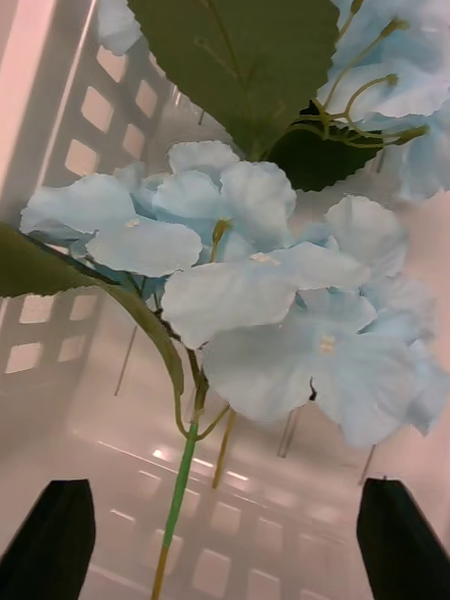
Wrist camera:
Taking depth into account, the blue flower at 282,303 and point 440,220 are 16.2 centimetres apart.
The distance separating point 136,327 and point 395,398 is roughly 17.3 centimetres.
Going straight from point 296,583 to point 79,8 covers 27.9 centimetres.
Relative to point 395,398, point 1,166 is further back by 3.6 centimetres.
